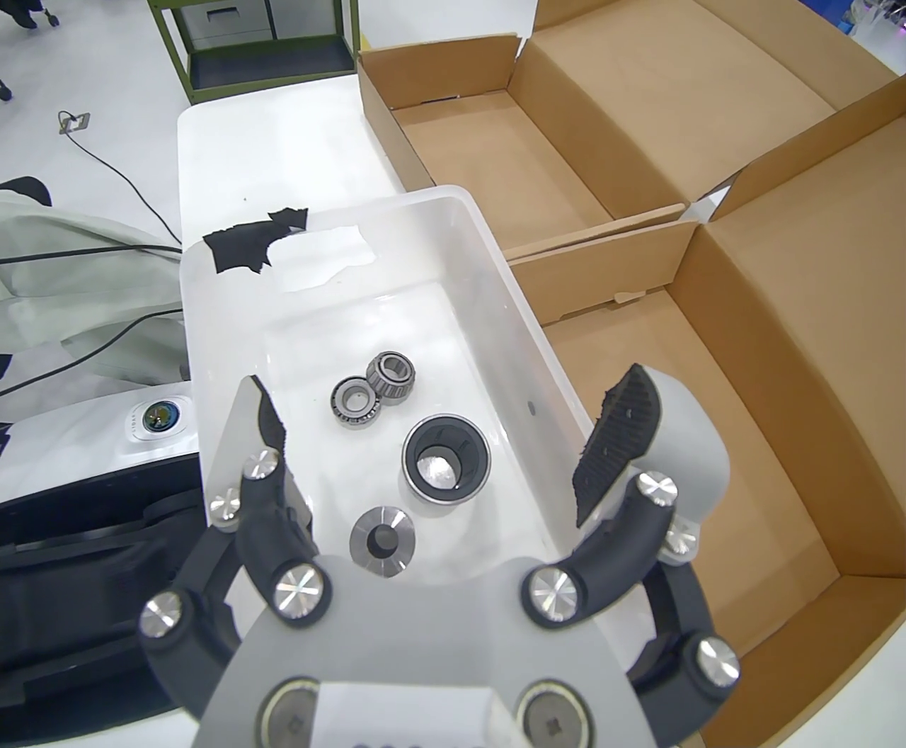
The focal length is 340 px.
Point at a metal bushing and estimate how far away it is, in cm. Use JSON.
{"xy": [444, 452], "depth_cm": 22.8}
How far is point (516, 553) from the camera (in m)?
0.234
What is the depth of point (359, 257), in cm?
25.7
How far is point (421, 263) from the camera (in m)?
0.288
